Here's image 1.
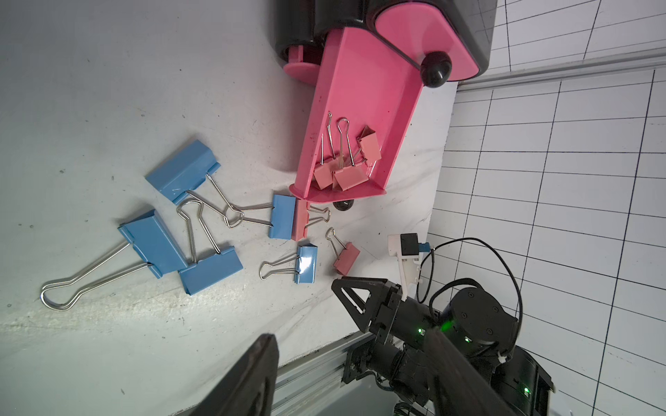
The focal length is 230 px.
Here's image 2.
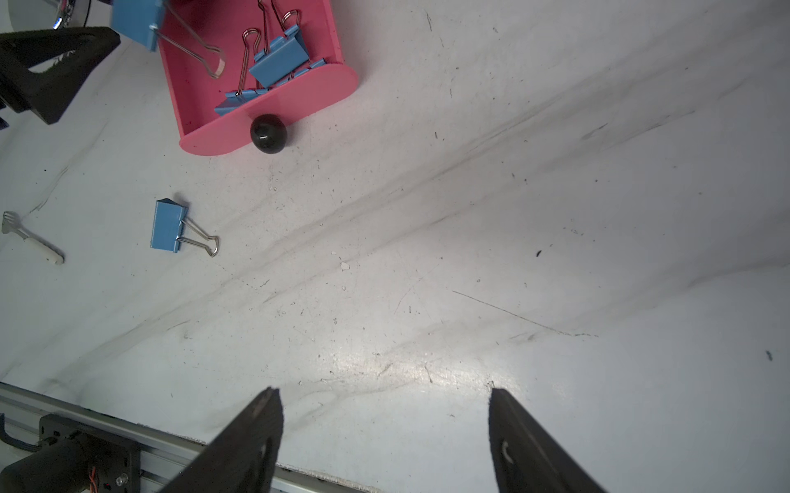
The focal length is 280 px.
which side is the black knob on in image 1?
right
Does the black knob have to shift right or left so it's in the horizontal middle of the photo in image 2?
right
